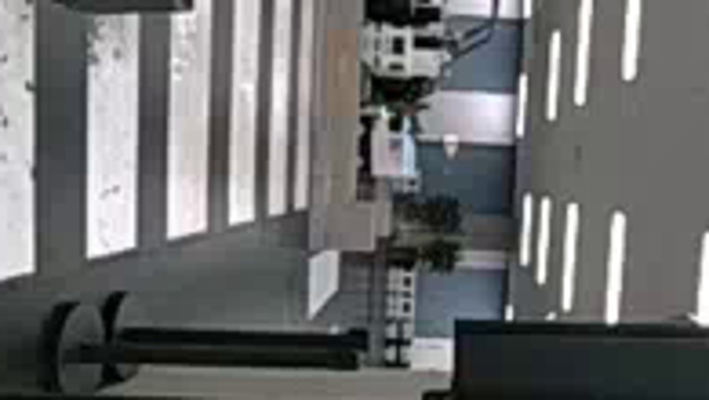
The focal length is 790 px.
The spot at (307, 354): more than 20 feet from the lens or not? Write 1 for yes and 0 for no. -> 0
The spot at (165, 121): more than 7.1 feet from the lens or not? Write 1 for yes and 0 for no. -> 1
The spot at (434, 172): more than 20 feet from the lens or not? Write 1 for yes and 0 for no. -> 1
